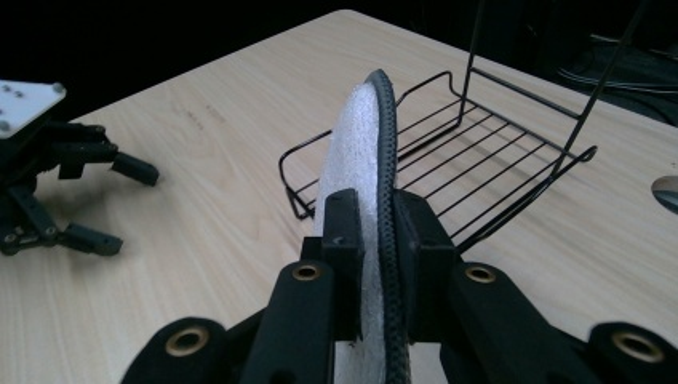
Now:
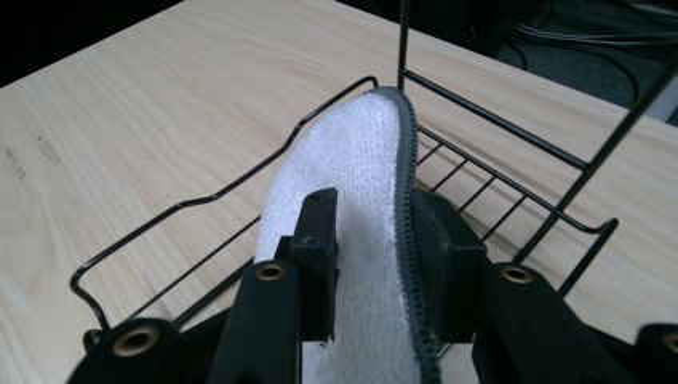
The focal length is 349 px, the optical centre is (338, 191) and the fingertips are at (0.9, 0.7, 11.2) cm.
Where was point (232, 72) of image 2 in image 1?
[339, 74]
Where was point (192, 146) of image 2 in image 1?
[315, 116]
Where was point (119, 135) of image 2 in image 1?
[262, 107]
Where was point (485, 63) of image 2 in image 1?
[529, 79]
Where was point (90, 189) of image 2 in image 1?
[248, 137]
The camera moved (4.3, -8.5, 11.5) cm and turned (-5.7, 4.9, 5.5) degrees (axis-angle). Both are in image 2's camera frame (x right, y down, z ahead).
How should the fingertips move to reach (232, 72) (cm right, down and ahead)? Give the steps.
In image 1: (339, 74)
Lens distortion: small
Corrected for the turn = (339, 74) rotated by (5.7, -4.9, -5.5) degrees = (295, 35)
Disparity in x = 295 − 232 = 63 px
Pixels from centre = 295 − 338 = -43 px
Depth = (focal length × move right − pixels from centre × move ahead) ÷ disparity = (349 × 4.3 − (-43) × 11.5) ÷ 63 = (1500.7 − (-494.5)) ÷ 63 = 1995.2 ÷ 63 = 31.7 cm
Right of the camera = (x − centre x) × depth ÷ focal length = (232 − 338) × 31.7 ÷ 349 = -9.6 cm
Down from the camera = (y − centre y) × depth ÷ focal length = (72 − 191) × 31.7 ÷ 349 = -10.8 cm
Offset = (right, down, depth) − fingertips = (-9.6, -10.8, 31.7) − (0.9, 0.7, 11.2) = (-10.5, -11.5, 20.5) cm
Would closing now pinch that exact spot? no
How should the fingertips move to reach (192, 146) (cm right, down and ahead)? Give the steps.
In image 1: (315, 116)
Lens distortion: small
Corrected for the turn = (315, 116) rotated by (5.7, -4.9, -5.5) degrees = (275, 82)
Disparity in x = 275 − 192 = 83 px
Pixels from centre = 275 − 338 = -63 px
Depth = (focal length × move right − pixels from centre × move ahead) ÷ disparity = (349 × 4.3 − (-63) × 11.5) ÷ 83 = (1500.7 − (-724.5)) ÷ 83 = 2225.2 ÷ 83 = 26.8 cm
Right of the camera = (x − centre x) × depth ÷ focal length = (192 − 338) × 26.8 ÷ 349 = -11.2 cm
Down from the camera = (y − centre y) × depth ÷ focal length = (146 − 191) × 26.8 ÷ 349 = -3.5 cm
Offset = (right, down, depth) − fingertips = (-11.2, -3.5, 26.8) − (0.9, 0.7, 11.2) = (-12.1, -4.2, 15.6) cm
Would closing now pinch that exact spot? no
